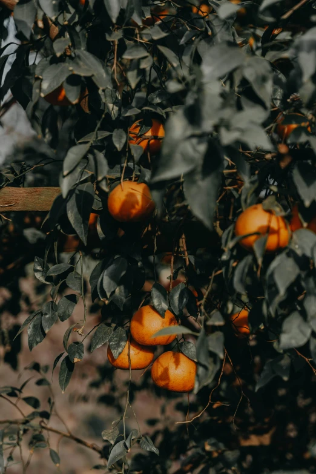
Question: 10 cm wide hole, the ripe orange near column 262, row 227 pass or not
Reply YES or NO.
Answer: YES

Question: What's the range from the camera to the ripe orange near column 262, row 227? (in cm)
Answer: 79.9

